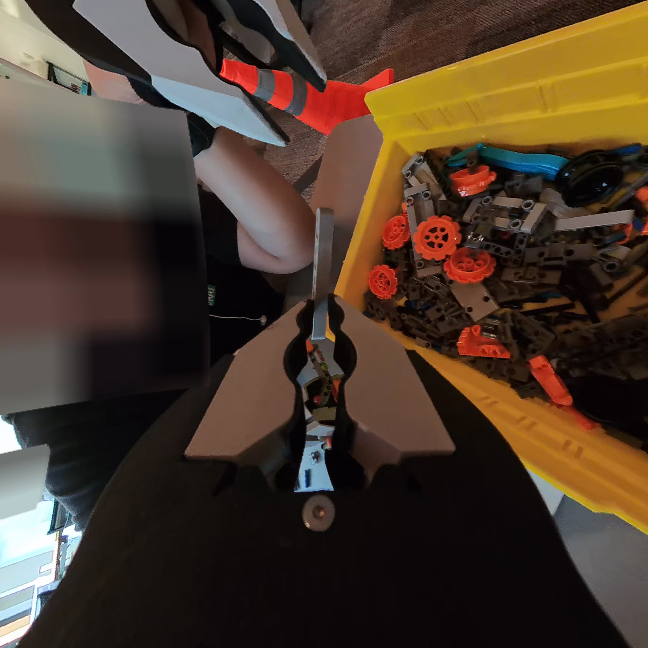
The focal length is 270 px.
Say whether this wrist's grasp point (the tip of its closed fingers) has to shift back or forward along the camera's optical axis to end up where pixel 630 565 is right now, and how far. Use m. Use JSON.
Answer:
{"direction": "forward", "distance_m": 0.022}

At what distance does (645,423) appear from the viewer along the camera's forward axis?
0.165 m

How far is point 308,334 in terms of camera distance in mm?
123

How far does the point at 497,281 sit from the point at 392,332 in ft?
0.362

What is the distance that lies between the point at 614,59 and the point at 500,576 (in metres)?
0.234

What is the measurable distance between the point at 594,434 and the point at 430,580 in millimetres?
211

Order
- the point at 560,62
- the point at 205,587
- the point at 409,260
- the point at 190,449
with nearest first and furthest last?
the point at 205,587
the point at 190,449
the point at 560,62
the point at 409,260

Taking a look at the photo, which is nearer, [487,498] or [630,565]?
[487,498]

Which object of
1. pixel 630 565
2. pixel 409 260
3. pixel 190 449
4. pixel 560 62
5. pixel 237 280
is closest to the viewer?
pixel 190 449

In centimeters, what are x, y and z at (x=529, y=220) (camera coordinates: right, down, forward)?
(15.5, -7.9, 20.6)

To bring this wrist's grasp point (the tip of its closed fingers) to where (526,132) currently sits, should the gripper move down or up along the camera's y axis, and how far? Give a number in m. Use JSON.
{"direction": "up", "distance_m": 0.131}

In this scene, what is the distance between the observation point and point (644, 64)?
0.135 m

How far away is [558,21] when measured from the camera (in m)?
0.805

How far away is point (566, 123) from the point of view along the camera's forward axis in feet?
0.602

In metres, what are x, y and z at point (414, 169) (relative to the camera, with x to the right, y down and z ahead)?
(0.097, -0.164, 0.290)

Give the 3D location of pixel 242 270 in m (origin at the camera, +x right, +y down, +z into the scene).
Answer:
(-0.139, -0.091, 0.461)

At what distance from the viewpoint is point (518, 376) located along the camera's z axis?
0.215m

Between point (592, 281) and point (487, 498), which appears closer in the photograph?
point (487, 498)

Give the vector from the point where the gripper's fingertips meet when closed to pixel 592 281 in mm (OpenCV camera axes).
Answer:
(188, -16, 36)

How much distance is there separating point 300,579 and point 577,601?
1.73 inches

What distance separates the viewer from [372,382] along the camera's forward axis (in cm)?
8.3

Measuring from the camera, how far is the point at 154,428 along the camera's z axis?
7.0 centimetres

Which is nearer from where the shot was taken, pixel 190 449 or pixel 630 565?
pixel 190 449

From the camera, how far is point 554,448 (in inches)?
5.95

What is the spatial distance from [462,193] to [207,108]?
198 millimetres

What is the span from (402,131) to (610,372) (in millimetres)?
260

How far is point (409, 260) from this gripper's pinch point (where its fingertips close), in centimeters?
17.6
